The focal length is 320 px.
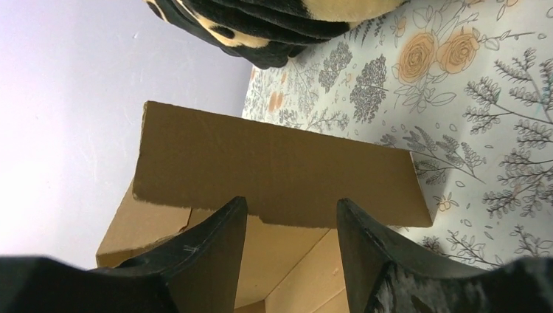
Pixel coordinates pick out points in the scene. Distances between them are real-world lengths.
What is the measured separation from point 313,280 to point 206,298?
26.7 centimetres

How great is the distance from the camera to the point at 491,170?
16.8 cm

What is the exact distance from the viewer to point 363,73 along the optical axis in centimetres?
31.1

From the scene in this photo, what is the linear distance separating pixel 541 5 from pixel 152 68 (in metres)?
0.771

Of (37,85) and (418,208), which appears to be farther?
(37,85)

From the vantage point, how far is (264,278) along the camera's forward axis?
0.392 metres

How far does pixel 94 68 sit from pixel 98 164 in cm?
22.7

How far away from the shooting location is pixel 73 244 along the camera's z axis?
0.828m

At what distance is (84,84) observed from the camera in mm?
751

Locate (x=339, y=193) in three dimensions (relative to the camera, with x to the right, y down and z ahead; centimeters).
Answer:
(3.7, 2.1, 18.6)

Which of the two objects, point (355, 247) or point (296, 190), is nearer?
point (355, 247)

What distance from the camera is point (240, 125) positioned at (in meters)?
0.179

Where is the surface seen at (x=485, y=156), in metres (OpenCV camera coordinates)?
(0.118, 0.000, 0.173)

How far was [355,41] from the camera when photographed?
335 mm

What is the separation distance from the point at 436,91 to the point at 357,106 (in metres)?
0.099

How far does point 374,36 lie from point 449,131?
144 millimetres

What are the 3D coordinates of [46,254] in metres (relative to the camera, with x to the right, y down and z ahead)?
(-0.577, 0.245, 0.815)

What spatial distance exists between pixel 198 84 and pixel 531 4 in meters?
0.744

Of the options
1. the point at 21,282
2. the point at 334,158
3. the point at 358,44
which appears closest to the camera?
the point at 21,282

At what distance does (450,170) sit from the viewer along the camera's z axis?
19.4 cm

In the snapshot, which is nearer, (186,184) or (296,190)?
(186,184)

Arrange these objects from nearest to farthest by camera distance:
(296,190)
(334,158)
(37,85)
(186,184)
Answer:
(186,184), (296,190), (334,158), (37,85)

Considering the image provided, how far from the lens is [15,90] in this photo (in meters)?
0.718
